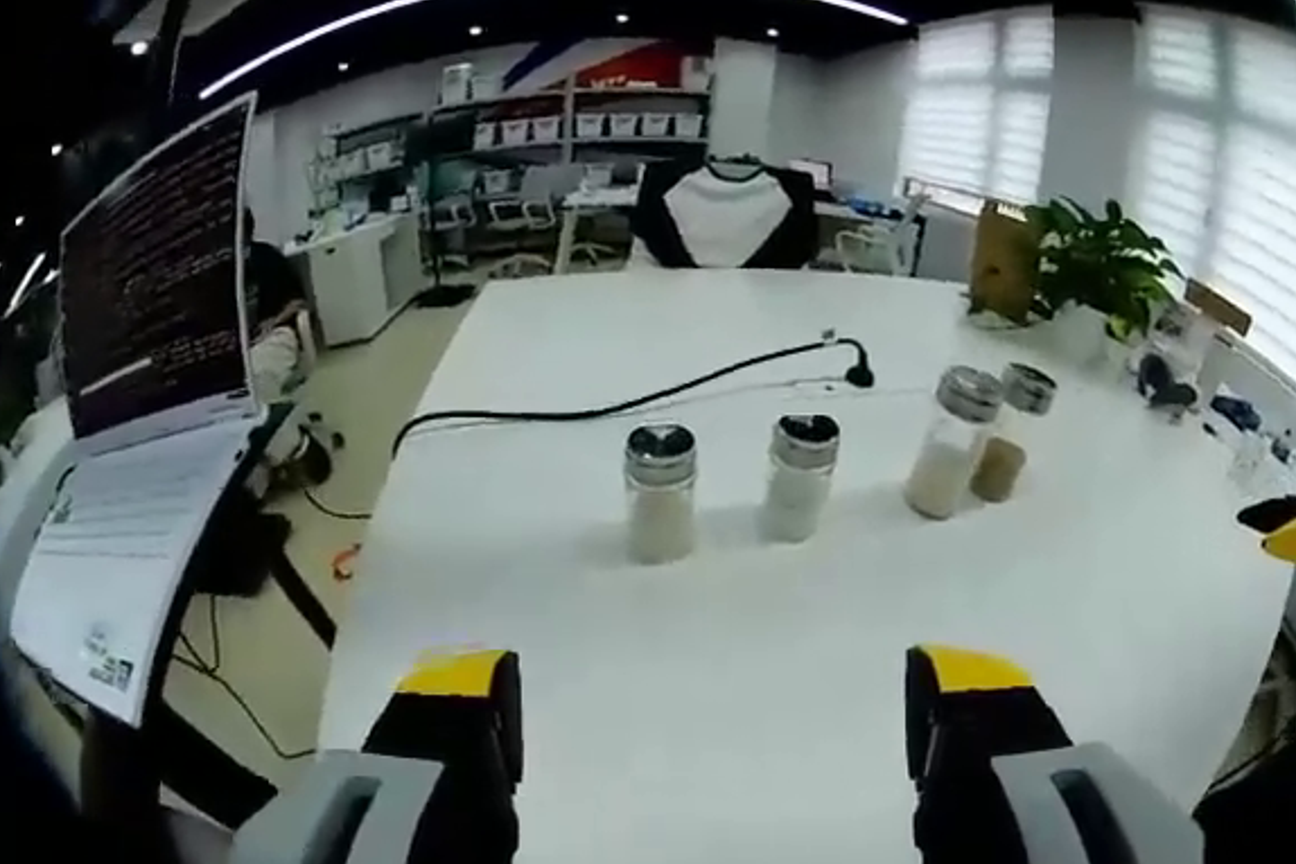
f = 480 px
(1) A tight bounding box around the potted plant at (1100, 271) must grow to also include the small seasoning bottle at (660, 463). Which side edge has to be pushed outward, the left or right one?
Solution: left
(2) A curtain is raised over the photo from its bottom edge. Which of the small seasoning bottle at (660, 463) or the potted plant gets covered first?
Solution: the small seasoning bottle
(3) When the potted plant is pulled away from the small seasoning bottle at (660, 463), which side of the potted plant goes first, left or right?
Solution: right
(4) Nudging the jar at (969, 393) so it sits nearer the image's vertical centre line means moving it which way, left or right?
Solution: left
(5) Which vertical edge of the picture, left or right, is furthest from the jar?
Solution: left
